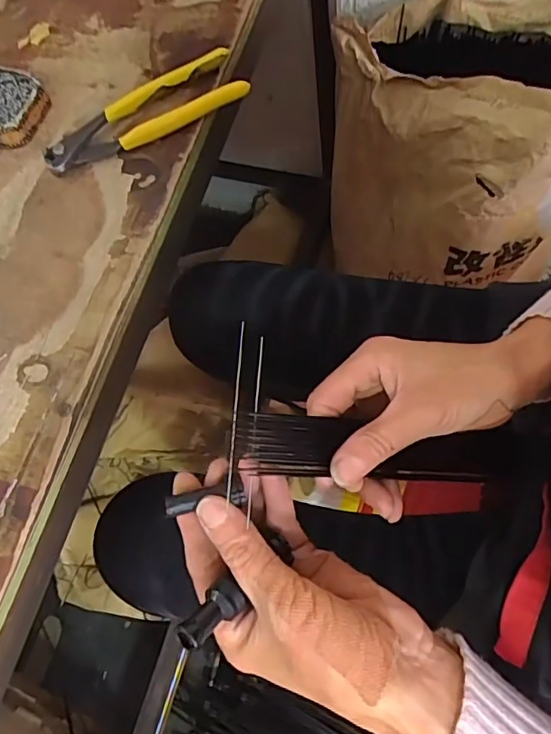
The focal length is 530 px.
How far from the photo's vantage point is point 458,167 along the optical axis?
23.52 inches

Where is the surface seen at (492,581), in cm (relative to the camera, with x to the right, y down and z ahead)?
(15.6, 15.4, 37.8)

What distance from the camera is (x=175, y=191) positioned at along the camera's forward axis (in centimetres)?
39.6

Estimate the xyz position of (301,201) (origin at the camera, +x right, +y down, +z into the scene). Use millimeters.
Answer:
(52, -331, 1050)

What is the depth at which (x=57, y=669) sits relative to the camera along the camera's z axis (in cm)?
95.1

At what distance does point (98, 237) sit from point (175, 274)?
797mm

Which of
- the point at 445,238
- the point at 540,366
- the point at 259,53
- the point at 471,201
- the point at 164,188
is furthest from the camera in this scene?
the point at 259,53

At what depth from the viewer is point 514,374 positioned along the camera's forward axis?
0.923 feet

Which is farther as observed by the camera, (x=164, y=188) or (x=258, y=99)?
(x=258, y=99)

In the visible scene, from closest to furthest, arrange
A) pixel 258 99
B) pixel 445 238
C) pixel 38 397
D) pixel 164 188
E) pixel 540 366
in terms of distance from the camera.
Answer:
1. pixel 540 366
2. pixel 38 397
3. pixel 164 188
4. pixel 445 238
5. pixel 258 99

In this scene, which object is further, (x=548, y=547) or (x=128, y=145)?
(x=128, y=145)

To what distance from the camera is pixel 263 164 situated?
1.016m

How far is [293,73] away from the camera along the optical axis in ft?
2.584

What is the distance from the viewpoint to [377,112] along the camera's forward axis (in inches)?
25.24

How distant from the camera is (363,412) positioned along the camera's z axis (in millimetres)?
308

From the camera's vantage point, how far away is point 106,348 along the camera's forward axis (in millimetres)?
366

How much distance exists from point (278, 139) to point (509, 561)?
2.644ft

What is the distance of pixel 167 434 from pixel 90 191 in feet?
2.166

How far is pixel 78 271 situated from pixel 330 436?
0.744 ft

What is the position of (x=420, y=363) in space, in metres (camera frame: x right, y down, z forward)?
(0.079, -0.002, 0.286)

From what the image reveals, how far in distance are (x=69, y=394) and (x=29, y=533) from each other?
9.1 cm

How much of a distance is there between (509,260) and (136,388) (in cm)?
64.6

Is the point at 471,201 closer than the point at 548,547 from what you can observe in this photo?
No
